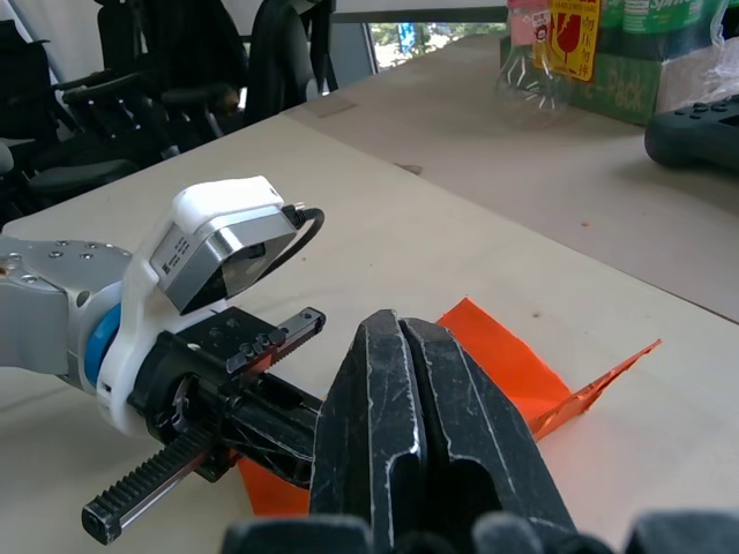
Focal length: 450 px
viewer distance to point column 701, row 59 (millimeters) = 349
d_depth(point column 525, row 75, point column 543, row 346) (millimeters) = 223
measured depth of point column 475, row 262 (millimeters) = 289
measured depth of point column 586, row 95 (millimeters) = 412
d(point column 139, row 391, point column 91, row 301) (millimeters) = 41
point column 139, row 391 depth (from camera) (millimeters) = 168
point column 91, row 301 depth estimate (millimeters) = 175
